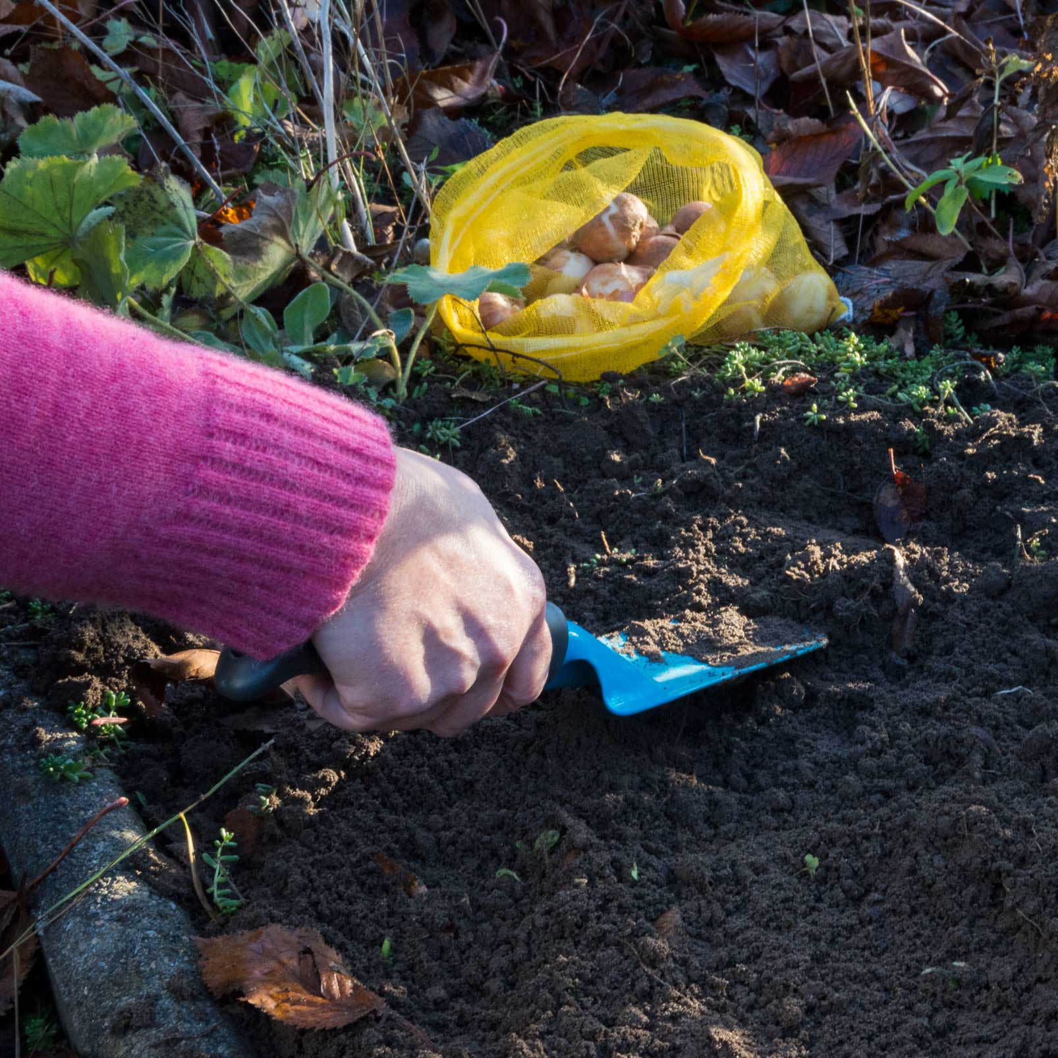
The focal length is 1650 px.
[request] how far between the black trowel handle at <308, 663> and the yellow mesh bag at <577, 190>
Answer in a sentence.
[reply] The vector from the black trowel handle at <308, 663> to the yellow mesh bag at <577, 190> has a length of 546 millimeters.
[request] how far between the spot at <35, 690> and the blue garden trowel at <565, 670>
Answer in a sentence.
[reply] The vector from the spot at <35, 690> to the blue garden trowel at <565, 670> has a length of 241 millimeters.
[request] how far between the fallen leaf on soil at <286, 977> and the spot at <112, 409>
Answer in a sentence.
[reply] The vector from the fallen leaf on soil at <286, 977> to the spot at <112, 409> has a length of 224 millimeters.
[request] how far between the spot at <921, 699> and the spot at <555, 261>
Answer in a sentence.
[reply] The vector from the spot at <921, 699> to the spot at <555, 261> has a length of 450 millimeters.
[request] From where this photo was taken, how far away is the blue garden trowel? Answer in a sentence.
[reply] The image puts the blue garden trowel at a depth of 739 millimeters.
